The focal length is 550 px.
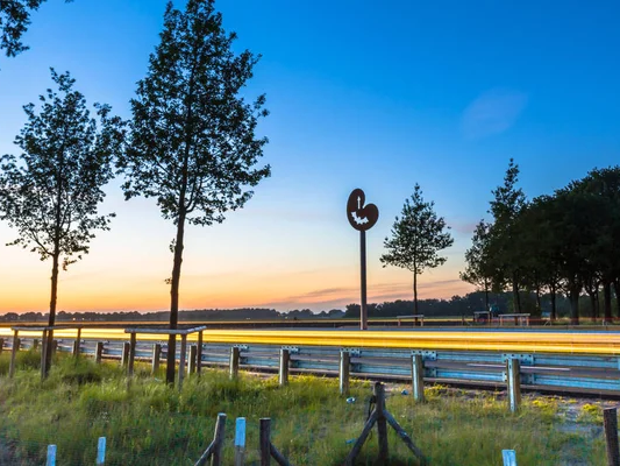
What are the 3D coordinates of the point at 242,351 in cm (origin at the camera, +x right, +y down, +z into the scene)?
(-210, 368, 1713)

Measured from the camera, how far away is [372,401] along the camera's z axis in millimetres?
7603

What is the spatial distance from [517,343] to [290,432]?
10669 millimetres

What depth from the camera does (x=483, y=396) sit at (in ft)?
37.8

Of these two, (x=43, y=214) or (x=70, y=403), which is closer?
(x=70, y=403)

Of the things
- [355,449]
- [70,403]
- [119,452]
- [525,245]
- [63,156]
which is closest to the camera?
[355,449]

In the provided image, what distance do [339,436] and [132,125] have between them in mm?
10705

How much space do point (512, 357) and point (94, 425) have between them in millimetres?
7632

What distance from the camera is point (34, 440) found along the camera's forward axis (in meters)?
9.15

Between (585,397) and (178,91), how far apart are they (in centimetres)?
1262

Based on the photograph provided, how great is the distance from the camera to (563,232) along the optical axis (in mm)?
41730

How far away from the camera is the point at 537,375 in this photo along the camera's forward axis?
10.3m

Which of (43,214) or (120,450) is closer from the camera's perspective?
(120,450)

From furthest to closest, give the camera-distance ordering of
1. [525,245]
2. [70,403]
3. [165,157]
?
[525,245]
[165,157]
[70,403]

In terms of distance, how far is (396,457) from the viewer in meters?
7.43

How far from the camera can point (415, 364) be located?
11.6 meters

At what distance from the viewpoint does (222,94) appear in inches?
611

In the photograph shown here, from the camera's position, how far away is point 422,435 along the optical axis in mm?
8409

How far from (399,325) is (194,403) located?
99.8 ft

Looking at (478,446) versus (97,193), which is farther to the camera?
(97,193)

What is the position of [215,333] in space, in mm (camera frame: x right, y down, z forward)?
(-5952, 6361, 34798)

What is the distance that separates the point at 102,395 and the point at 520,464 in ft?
27.6

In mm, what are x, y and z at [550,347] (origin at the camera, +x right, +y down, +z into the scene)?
(7455, 3547, 16806)
